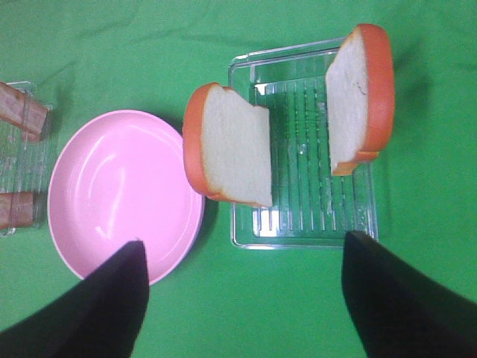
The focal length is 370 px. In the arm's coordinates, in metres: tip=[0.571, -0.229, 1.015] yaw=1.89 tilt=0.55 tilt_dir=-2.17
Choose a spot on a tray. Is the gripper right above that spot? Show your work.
Tray: at (318, 205)
Where the gripper would land: (326, 213)
Gap right in the picture ≈ -0.008 m
Gap up in the picture ≈ 0.008 m
Picture right, in the arm's axes = (cos(yaw), sin(yaw)) = (cos(1.89), sin(1.89)) = (-0.314, 0.949)
Picture up, in the arm's axes = (-sin(yaw), cos(yaw)) = (-0.949, -0.314)
Move = gap right · picture right + gap up · picture up = -0.008 · (-0.314, 0.949) + 0.008 · (-0.949, -0.314) = (-0.005, -0.010) m
New position = tip + move = (0.571, -0.229) + (-0.005, -0.010) = (0.566, -0.239) m
Distance to move = √((-0.005)² + (-0.010)²) = 0.011 m
Lined up (within 0.02 m)? 0.011 < 0.02, so yes
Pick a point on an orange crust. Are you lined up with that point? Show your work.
Orange crust: at (378, 52)
Where the gripper would land: (326, 213)
Gap right in the picture ≈ 0.048 m
Gap up in the picture ≈ 0.121 m
Picture right, in the arm's axes = (cos(yaw), sin(yaw)) = (cos(1.89), sin(1.89)) = (-0.314, 0.949)
Picture up, in the arm's axes = (-sin(yaw), cos(yaw)) = (-0.949, -0.314)
Move = gap right · picture right + gap up · picture up = 0.048 · (-0.314, 0.949) + 0.121 · (-0.949, -0.314) = (-0.130, 0.008) m
New position = tip + move = (0.571, -0.229) + (-0.130, 0.008) = (0.441, -0.221) m
Distance to move = √((-0.130)² + 0.008²) = 0.130 m
Lined up (within 0.02 m)? 0.130 ≥ 0.02, so no
